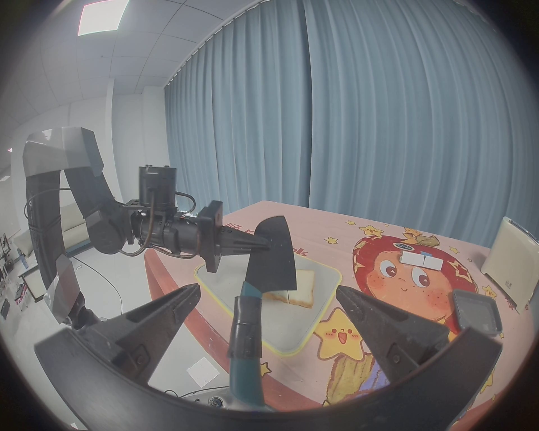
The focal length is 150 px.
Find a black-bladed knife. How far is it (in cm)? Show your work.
Position in the image: (272, 252)
Endpoints: (250, 256), (293, 252)
Apparent span = sqrt((293 - 250)**2 + (256 - 252)**2) = 43 px
Physical span ~ 6.1 cm
Distance = focal length * physical span / apparent span = 150 * 6.1 / 43 = 21.3 cm
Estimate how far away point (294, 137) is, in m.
1.040
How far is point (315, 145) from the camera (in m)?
0.943
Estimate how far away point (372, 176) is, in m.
0.820
